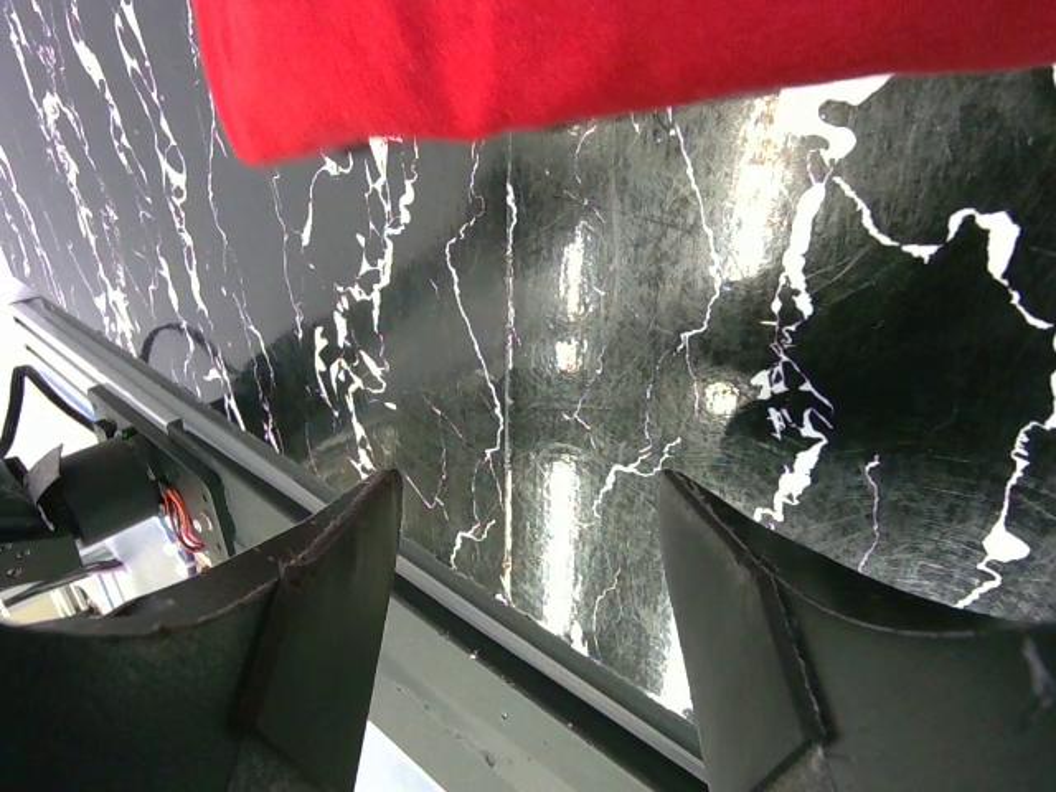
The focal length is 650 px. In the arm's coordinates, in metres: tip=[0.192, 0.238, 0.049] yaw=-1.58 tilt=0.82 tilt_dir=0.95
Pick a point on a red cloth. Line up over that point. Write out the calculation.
Red cloth: at (309, 75)
Where the gripper would land: (620, 430)
Gap right in the picture: about -0.094 m
Gap up in the picture: about 0.088 m
Picture right, in the arm's axes = (cos(yaw), sin(yaw)) = (cos(-1.58), sin(-1.58)) = (-0.009, -1.000)
Picture up, in the arm's axes = (-sin(yaw), cos(yaw)) = (1.000, -0.009)
Move = gap right * picture right + gap up * picture up = -0.094 * (-0.009, -1.000) + 0.088 * (1.000, -0.009) = (0.089, 0.093) m
Goal = tip + move = (0.192, 0.238) + (0.089, 0.093) = (0.281, 0.331) m
Distance to move = sqrt(0.089^2 + 0.093^2) = 0.129 m
Lined up already (within 0.02 m)? 0.129 >= 0.02, so no
